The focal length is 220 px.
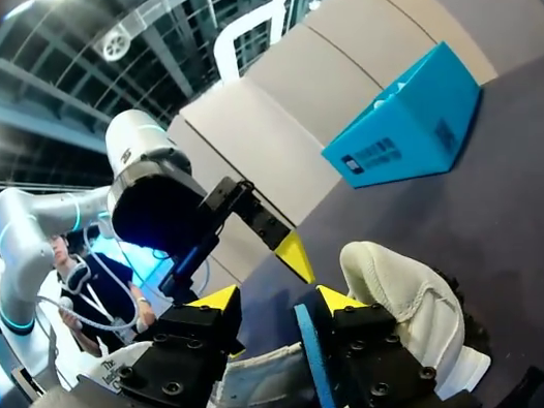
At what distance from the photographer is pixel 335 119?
5.684 ft

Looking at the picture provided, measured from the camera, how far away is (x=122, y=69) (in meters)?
3.311

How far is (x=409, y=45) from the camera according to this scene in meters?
1.252

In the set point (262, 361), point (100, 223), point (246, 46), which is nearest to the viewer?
point (262, 361)

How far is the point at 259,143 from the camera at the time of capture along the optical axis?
5.327 ft

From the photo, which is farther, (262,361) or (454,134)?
(454,134)

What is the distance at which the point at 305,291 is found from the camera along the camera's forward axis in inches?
14.19

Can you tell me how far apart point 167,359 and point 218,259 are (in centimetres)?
188.7

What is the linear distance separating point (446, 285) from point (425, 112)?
10.87 inches

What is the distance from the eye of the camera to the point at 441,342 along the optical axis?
0.196 ft

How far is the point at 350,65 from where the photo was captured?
1.545 meters

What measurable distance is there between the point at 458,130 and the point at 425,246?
0.728ft

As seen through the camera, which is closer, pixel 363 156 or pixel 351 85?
pixel 363 156

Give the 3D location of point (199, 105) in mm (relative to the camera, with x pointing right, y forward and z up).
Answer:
(-585, 1548, 785)

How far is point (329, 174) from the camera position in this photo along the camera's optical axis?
175.8 centimetres

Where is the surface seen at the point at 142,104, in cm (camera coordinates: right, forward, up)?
(-345.5, 460.3, 263.9)

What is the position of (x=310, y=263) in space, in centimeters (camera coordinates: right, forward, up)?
(8.1, 44.2, -12.6)

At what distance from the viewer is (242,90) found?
1.728 m

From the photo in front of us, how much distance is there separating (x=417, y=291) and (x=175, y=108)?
6.889m

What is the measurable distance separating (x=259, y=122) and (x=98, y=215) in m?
1.436

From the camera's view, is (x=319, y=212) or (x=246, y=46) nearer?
(x=319, y=212)

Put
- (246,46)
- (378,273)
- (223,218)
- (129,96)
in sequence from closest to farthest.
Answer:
(378,273) < (223,218) < (129,96) < (246,46)

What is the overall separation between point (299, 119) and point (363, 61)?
0.821 meters
